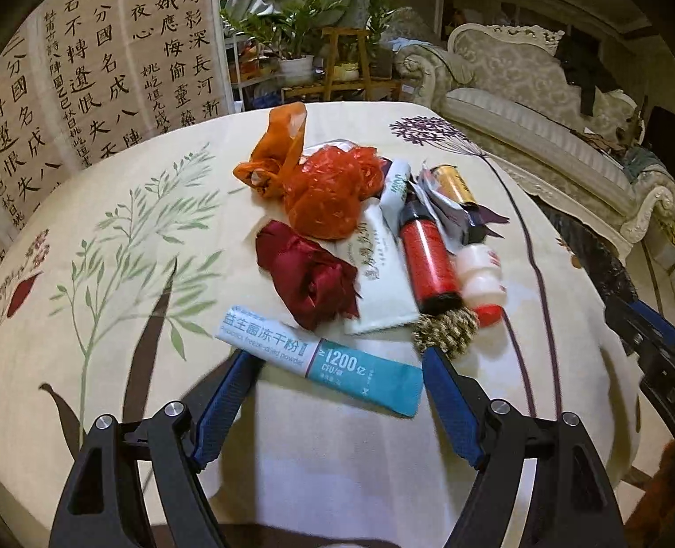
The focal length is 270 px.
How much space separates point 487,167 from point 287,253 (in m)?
0.235

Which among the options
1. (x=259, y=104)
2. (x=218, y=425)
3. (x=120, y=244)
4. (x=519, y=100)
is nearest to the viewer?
(x=218, y=425)

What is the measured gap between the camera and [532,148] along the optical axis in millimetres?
1036

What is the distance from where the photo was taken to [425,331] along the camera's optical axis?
0.383ft

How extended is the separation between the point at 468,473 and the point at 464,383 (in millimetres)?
48

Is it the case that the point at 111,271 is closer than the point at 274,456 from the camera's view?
No

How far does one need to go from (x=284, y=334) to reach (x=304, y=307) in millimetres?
16

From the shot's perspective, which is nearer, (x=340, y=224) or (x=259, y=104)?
(x=340, y=224)

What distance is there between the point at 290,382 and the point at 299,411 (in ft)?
0.046

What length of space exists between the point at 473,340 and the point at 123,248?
254 mm

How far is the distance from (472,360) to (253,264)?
0.432 ft

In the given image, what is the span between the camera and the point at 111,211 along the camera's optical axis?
0.682ft

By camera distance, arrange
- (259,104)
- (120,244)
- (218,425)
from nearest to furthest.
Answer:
(218,425) < (120,244) < (259,104)

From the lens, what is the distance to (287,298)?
11.4 cm

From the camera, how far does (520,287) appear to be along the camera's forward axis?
142 millimetres

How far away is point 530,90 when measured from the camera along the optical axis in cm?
118.3

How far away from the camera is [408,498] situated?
0.258ft

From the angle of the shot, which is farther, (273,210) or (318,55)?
(318,55)

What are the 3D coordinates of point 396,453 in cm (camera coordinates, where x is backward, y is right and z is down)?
(-9.2, 2.4, 7.3)

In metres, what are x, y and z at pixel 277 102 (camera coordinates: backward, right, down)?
(-1.221, -0.317, -0.925)

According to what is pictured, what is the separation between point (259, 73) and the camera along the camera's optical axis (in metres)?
1.033

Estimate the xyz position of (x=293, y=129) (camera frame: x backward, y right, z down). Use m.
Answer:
(-0.143, -0.026, -0.085)

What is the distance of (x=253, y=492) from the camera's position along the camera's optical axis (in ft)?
0.263
